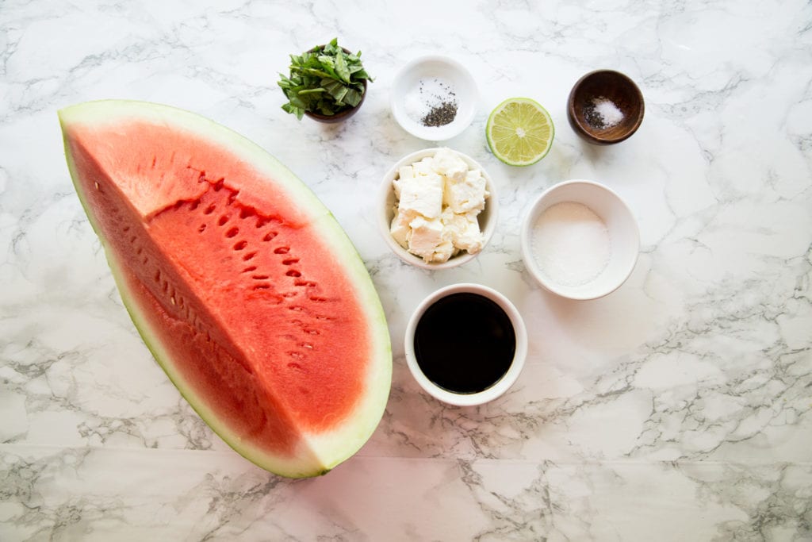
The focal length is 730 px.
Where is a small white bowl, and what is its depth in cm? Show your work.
Pixel: (495, 386)
Edge pixels: (431, 395), (506, 297)
Apparent size = √((506 − 431)² + (395 − 297)²) = 123 px
True size ≈ 8.8 cm
Depth = focal length × true size / apparent size = 730 × 8.8 / 123 = 52.2 cm
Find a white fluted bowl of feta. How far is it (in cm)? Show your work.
Pixel: (437, 209)
Edge pixels: (435, 269), (437, 147)
Apparent size = √((437 − 435)² + (269 − 147)²) = 122 px
True size ≈ 8.6 cm
Depth = focal length × true size / apparent size = 730 × 8.6 / 122 = 51.5 cm
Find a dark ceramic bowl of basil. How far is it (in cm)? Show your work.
Pixel: (325, 83)
Edge pixels: (285, 95), (366, 72)
Apparent size = √((366 − 285)² + (95 − 72)²) = 84 px
True size ≈ 6.4 cm
Depth = focal length × true size / apparent size = 730 × 6.4 / 84 = 55.6 cm
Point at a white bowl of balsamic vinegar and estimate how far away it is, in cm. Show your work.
Pixel: (466, 344)
Edge pixels: (411, 371), (519, 317)
Apparent size = √((519 − 411)² + (371 − 317)²) = 121 px
True size ≈ 8.9 cm
Depth = focal length × true size / apparent size = 730 × 8.9 / 121 = 53.7 cm
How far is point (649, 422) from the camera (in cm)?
59.1
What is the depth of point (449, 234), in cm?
51.5
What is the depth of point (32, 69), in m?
0.605
